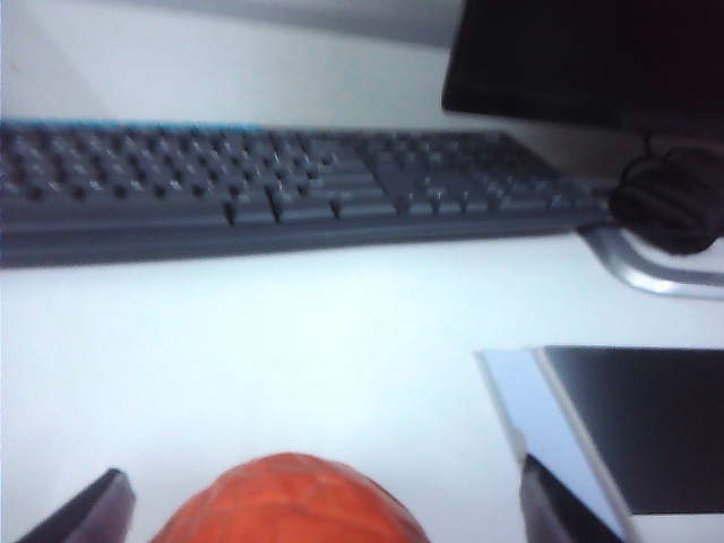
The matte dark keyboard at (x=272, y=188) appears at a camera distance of 11.5 in.
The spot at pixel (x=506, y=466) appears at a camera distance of 7.7 in.
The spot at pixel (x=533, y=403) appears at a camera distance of 8.7 in.
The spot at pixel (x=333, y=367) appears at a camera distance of 8.8 in.
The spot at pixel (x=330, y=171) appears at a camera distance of 12.7 in.
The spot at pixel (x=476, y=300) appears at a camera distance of 11.0 in.
